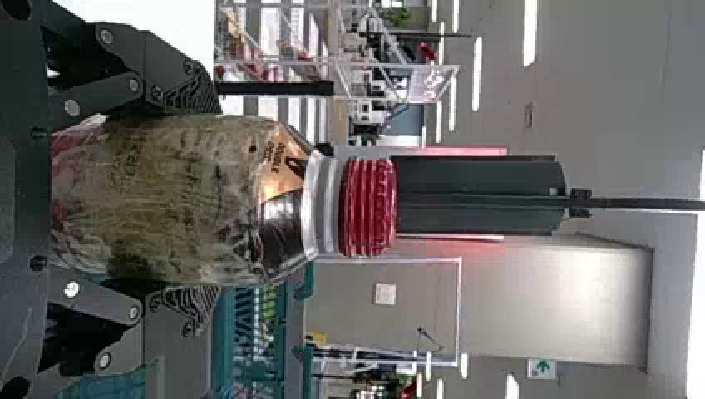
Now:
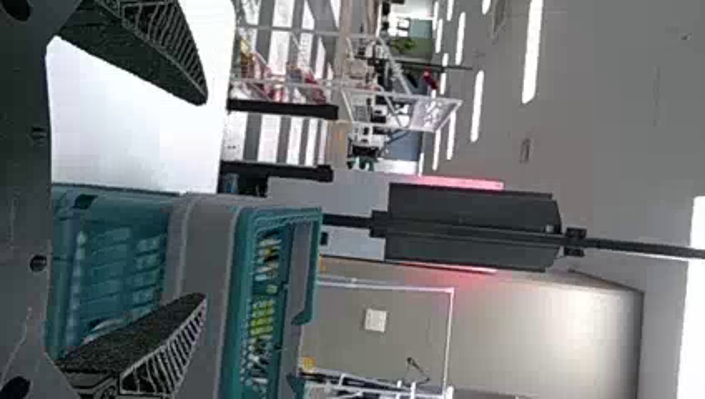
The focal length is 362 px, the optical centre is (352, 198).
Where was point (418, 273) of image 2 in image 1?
[424, 245]
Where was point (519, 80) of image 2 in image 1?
[519, 43]
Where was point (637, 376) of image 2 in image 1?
[647, 332]
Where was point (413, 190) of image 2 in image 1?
[415, 161]
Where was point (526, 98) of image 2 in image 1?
[527, 62]
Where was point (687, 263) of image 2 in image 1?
[697, 216]
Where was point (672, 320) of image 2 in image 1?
[682, 275]
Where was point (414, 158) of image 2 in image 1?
[417, 132]
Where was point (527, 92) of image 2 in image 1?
[528, 55]
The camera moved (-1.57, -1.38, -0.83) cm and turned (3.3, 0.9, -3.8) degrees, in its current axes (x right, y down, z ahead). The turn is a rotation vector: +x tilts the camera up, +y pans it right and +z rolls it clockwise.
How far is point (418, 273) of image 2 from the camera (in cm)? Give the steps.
In image 1: (424, 245)
Lens distortion: small
Without the rotation = (424, 245) rotated by (-3.3, -0.9, 3.8) degrees = (415, 271)
Shift in x = 415 - 418 = -3 px, too small to triangulate
Depth by eye ≈ 226.2 cm
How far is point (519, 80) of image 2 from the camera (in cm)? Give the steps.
In image 1: (519, 43)
Lens distortion: small
Without the rotation = (519, 43) rotated by (-3.3, -0.9, 3.8) degrees = (518, 79)
Shift in x = 518 - 519 = -1 px, too small to triangulate
Depth by eye ≈ 455.3 cm
